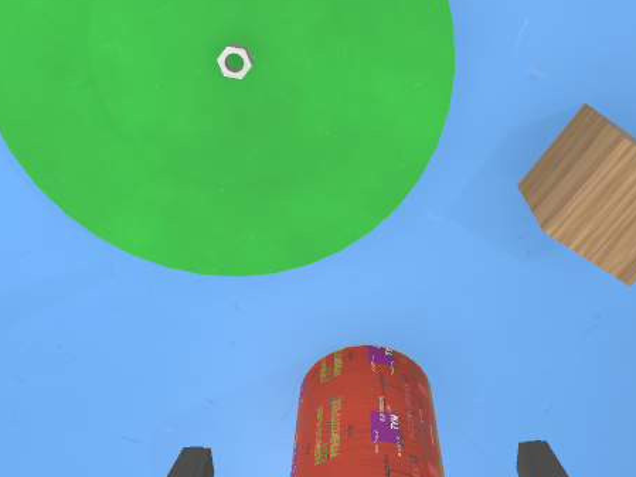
- Find which of the plate at x=149, y=30 and point x=145, y=324 lies farther from the camera.
- point x=145, y=324
- Of the two, point x=465, y=310 and the can at x=367, y=460, which is closest to the camera?
- the can at x=367, y=460
- Distance of the cube at x=609, y=196 from the lens?
- roughly 25.5cm
- How far off is the plate at x=149, y=30 from the can at x=367, y=460?
- roughly 20.5cm
- Estimate the camera's range to the nut at x=228, y=68.
- roughly 27.9cm
